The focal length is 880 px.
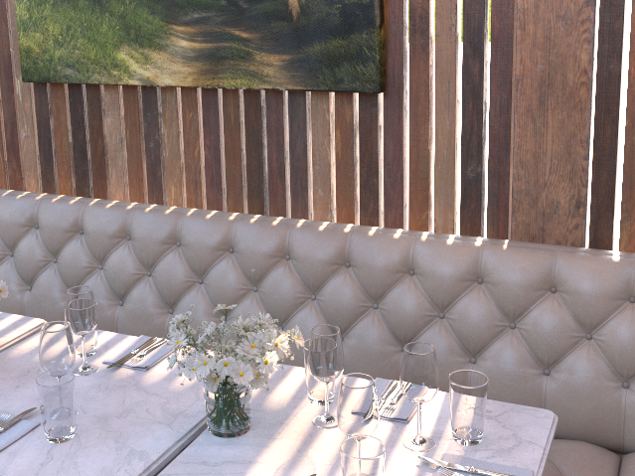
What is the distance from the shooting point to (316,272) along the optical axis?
3.21 meters

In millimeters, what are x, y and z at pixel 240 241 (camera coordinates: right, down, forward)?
(-291, 14, 3339)

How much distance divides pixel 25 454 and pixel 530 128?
6.21 feet

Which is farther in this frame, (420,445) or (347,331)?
(347,331)

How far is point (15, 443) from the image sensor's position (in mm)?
2158

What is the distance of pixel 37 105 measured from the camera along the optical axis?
3.83 metres

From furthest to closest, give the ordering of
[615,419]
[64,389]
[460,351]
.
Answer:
[460,351]
[615,419]
[64,389]

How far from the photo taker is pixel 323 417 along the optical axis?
2.24 metres

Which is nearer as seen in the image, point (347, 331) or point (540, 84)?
point (540, 84)

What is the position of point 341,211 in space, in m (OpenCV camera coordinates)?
(0.09, -0.10, 3.38)

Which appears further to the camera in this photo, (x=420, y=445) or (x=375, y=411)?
(x=420, y=445)

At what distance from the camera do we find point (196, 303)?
134 inches

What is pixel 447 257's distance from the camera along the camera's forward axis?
303 cm

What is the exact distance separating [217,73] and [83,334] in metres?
1.27

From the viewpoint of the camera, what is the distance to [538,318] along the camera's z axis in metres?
2.91

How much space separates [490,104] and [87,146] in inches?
69.9

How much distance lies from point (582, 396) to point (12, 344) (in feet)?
5.90

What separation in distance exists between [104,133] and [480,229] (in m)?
1.65

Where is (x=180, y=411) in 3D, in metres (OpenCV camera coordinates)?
(-0.36, 0.45, 2.31)

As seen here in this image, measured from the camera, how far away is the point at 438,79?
3.08 meters

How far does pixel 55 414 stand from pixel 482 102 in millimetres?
1757

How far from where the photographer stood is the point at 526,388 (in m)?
2.93

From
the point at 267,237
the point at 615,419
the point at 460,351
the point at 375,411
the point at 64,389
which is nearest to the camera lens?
the point at 375,411
